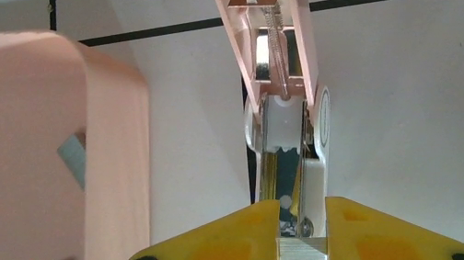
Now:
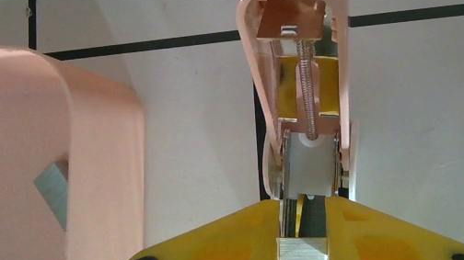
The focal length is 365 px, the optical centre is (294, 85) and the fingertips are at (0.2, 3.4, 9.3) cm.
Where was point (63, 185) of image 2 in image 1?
[81, 153]
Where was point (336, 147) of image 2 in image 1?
[304, 105]
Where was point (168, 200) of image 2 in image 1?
[169, 163]
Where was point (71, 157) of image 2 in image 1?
[88, 127]
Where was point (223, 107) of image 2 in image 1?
[214, 83]
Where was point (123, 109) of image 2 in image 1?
[131, 87]
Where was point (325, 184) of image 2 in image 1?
[297, 139]
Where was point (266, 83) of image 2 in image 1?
[243, 50]
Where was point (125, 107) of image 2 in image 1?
[133, 86]
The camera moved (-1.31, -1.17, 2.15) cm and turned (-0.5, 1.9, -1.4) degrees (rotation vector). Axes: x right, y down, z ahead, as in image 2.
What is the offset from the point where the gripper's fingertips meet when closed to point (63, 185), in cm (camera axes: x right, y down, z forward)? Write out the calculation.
Same point in image 1: (81, 153)
Lens distortion: small
Without the rotation = (81, 153) rotated by (0.5, -1.9, 1.4) degrees = (63, 146)
Shift in y = 146 − 185 = -39 px
Pixels from centre = 146 − 85 = 61 px
Depth = (focal length × move down − pixels from centre × move ahead) / shift = (365 × (-1.17) − 61 × 2.15) / (-39) = (-427.05 − 131.15) / (-39) = -558.2 / (-39) = 14.3 cm
Right of the camera ≈ -9.2 cm
Down from the camera ≈ 4.0 cm
Offset = (right, down, depth) − fingertips = (-9.2, 4.0, 14.3) − (0.2, 3.4, 9.3) = (-9.4, 0.6, 5.0) cm
Between the fingers? no
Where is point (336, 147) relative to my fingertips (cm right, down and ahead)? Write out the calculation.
Same point in image 1: (304, 105)
Lens distortion: small
Without the rotation = (304, 105) rotated by (0.5, -1.9, 1.4) degrees = (291, 102)
Shift in x = 291 − 336 = -45 px
Pixels from centre = 291 − 294 = -3 px
Depth = (focal length × move right − pixels from centre × move ahead) / shift = (365 × (-1.31) − (-3) × 2.15) / (-45) = (-478.15 − (-6.45)) / (-45) = -471.7 / (-45) = 10.5 cm
Right of the camera = (x − centre x) × depth / focal length = (336 − 294) × 10.5 / 365 = 1.2 cm
Down from the camera = (y − centre y) × depth / focal length = (147 − 85) × 10.5 / 365 = 1.8 cm
Offset = (right, down, depth) − fingertips = (1.2, 1.8, 10.5) − (0.2, 3.4, 9.3) = (1.0, -1.6, 1.2) cm
Between the fingers? no
